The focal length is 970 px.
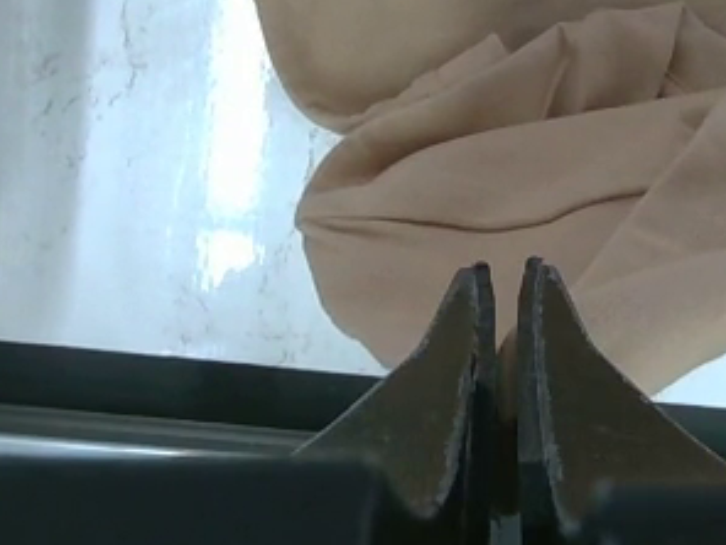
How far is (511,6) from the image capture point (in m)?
0.31

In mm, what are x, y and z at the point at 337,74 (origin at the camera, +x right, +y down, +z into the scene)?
(-8, -66, 323)

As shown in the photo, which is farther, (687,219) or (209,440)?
(209,440)

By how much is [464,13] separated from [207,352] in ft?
0.51

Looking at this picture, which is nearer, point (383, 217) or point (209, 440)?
point (383, 217)

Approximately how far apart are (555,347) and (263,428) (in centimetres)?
28.7

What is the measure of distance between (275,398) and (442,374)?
283 millimetres

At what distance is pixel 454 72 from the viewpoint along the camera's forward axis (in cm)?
31.2

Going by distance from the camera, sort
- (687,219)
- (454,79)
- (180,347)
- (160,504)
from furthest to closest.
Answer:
(180,347) → (454,79) → (687,219) → (160,504)

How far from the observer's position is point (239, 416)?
38.6 centimetres

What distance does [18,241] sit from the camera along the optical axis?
0.35 meters

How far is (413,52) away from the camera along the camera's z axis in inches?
12.60

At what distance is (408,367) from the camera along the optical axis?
0.353 feet

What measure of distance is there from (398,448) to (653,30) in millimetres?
256

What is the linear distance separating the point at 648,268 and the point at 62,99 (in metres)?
0.20

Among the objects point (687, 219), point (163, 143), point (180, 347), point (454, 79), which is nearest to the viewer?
point (687, 219)

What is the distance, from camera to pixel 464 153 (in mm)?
302

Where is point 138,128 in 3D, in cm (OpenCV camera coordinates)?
(-7.4, -4.9, 33.6)

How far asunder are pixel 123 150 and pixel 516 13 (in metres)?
0.14

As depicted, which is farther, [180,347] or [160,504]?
[180,347]

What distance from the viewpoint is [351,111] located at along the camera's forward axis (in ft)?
1.08

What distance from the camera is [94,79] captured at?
0.33 m

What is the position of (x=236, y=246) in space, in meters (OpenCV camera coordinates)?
(-0.044, -0.010, 0.353)
